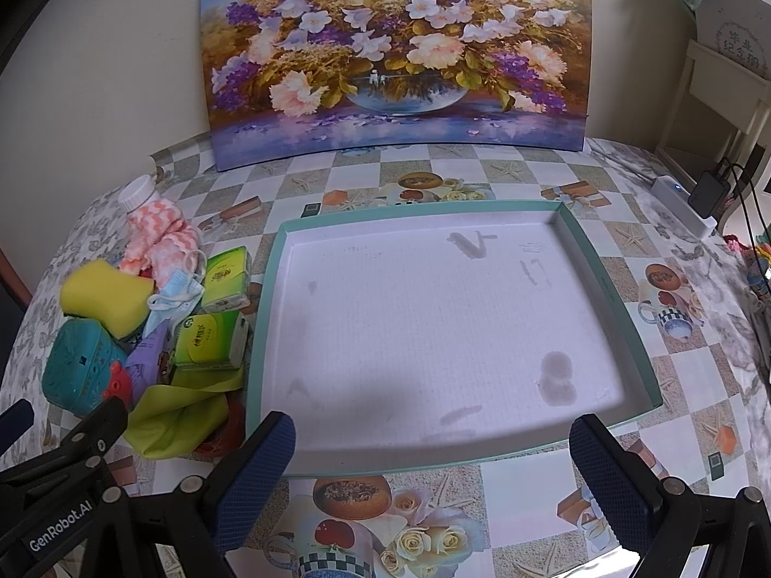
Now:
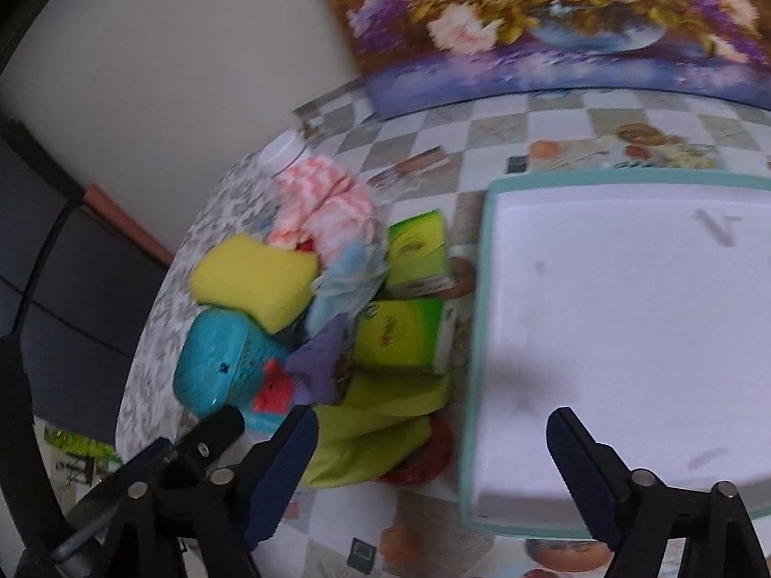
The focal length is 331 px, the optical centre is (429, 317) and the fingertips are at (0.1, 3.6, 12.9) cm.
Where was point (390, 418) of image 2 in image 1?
[198, 394]
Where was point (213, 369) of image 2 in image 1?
[74, 362]
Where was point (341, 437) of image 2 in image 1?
[163, 409]
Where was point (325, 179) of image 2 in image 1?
[164, 218]
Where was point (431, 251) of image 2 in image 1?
[234, 276]
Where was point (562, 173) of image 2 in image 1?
[339, 214]
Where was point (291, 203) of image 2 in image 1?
[138, 237]
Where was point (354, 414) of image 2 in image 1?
[172, 390]
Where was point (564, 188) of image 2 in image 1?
[339, 226]
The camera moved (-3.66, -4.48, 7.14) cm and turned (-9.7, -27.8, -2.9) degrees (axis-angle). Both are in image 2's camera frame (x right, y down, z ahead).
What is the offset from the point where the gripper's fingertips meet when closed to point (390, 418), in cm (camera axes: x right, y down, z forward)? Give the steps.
In image 1: (198, 394)
Lens distortion: too large to triangulate
Estimated depth: about 17.5 cm
Right of the camera: about -2.1 cm
Down from the camera: about 5.6 cm
From the fingertips = (right, down, depth) - fingertips = (-2.1, 5.6, 17.5) - (0.1, 3.6, 12.9) = (-2.2, 2.0, 4.6) cm
Between the fingers? no
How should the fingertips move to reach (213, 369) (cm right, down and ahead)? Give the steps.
In image 1: (74, 362)
Lens distortion: too large to triangulate
Estimated depth: about 18.2 cm
Right of the camera: about -14.2 cm
Down from the camera: about 3.4 cm
From the fingertips = (right, down, depth) - fingertips = (-14.2, 3.4, 18.2) - (0.1, 3.6, 12.9) = (-14.3, -0.2, 5.3) cm
Between the fingers? no
